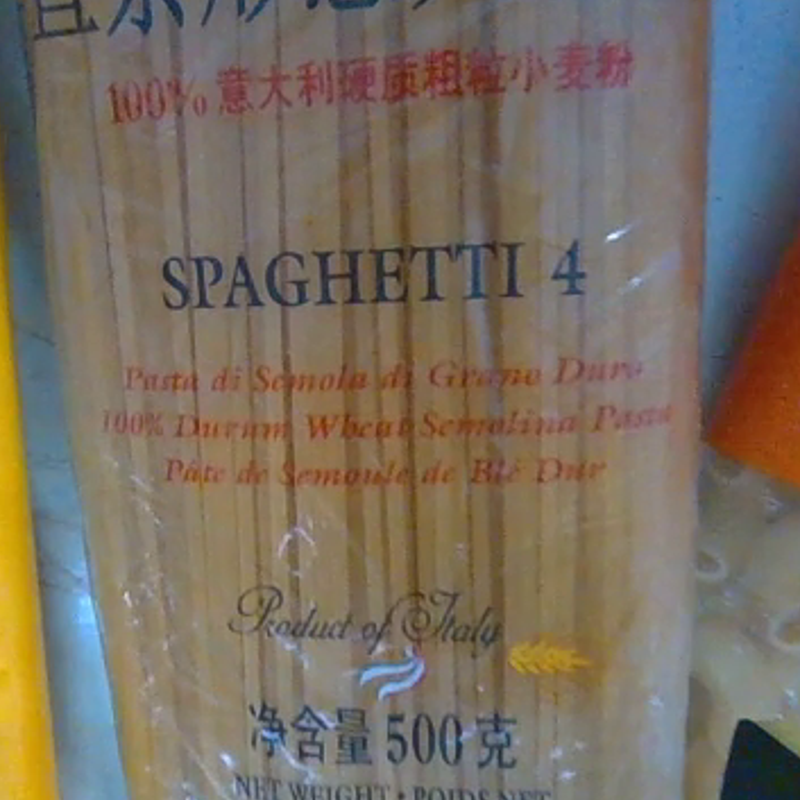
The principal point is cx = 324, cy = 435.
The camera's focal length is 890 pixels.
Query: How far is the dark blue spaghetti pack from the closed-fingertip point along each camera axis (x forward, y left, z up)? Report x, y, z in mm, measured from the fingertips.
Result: (6, -5, 38)
